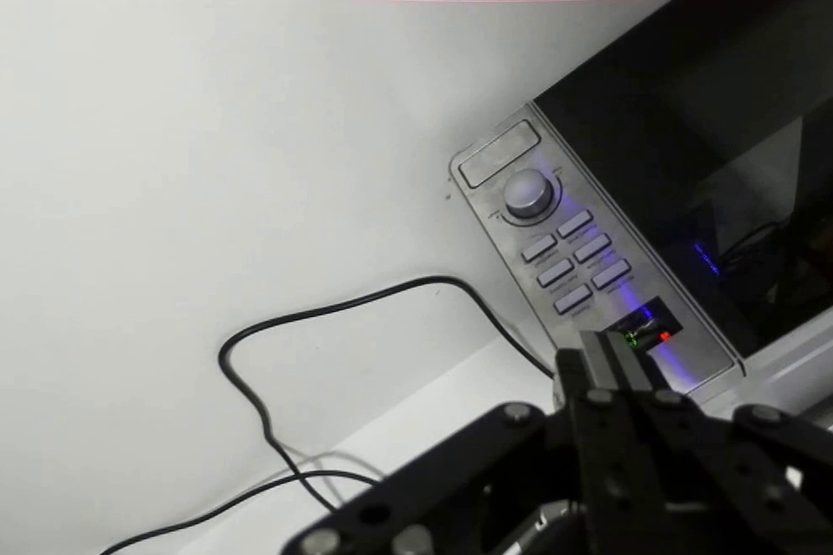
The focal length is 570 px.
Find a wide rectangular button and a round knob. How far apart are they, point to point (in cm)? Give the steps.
Wide rectangular button: pixel (561, 267), depth ≈ 35.0 cm
Round knob: pixel (528, 187), depth ≈ 36.9 cm
Offset across the image ≈ 5.6 cm
Depth offset = 36.9 − 35.0 = 1.9 cm
Distance = √(offset across the image² + depth offset²) = √(5.6² + 1.9²) = 5.9 cm
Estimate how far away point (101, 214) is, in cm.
35.5
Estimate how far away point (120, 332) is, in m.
0.435
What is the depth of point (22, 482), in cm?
52.4
